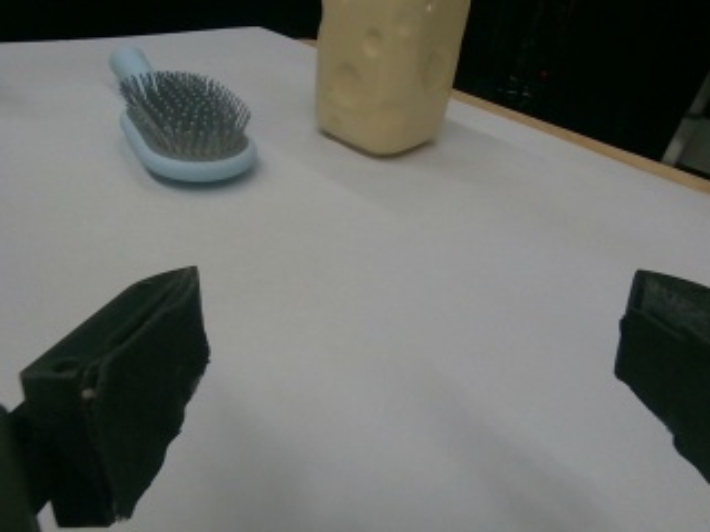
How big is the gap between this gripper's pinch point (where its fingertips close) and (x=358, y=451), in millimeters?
76

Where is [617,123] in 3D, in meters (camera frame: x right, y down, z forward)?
(0.879, -0.479, 1.591)

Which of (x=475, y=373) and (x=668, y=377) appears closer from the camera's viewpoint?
(x=668, y=377)

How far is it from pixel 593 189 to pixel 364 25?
202mm

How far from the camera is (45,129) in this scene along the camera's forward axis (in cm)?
33.7

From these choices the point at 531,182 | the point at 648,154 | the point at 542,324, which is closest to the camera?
the point at 542,324

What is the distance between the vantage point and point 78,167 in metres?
0.299

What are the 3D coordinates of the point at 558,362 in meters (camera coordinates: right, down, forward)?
(0.087, 0.041, 0.206)

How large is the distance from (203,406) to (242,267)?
0.082m

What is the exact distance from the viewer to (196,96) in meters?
0.317

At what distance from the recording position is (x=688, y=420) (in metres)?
0.073

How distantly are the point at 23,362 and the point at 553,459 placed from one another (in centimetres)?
19.4

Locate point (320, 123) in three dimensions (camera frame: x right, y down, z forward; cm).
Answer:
(-2.6, -11.0, 36.9)

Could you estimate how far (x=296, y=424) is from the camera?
0.552 ft

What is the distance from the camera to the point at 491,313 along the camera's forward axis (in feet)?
0.745

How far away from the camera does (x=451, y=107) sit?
1.547ft

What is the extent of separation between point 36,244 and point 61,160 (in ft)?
0.309

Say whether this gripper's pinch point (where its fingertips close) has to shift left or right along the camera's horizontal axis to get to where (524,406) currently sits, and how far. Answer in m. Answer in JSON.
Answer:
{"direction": "right", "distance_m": 0.055}

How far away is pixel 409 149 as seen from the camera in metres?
0.376

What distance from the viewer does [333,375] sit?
0.187 meters

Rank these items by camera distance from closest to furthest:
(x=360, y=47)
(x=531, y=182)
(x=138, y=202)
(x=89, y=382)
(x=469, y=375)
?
(x=89, y=382) < (x=469, y=375) < (x=138, y=202) < (x=360, y=47) < (x=531, y=182)

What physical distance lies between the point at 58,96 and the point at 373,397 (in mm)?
368

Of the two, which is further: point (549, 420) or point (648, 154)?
point (648, 154)

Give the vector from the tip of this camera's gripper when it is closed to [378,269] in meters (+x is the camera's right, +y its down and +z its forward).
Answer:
(0.002, -0.005, 0.134)

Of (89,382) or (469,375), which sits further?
(469,375)

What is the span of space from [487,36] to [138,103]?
6.324 ft

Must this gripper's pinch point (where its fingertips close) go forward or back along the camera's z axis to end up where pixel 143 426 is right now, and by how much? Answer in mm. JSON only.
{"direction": "back", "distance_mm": 43}
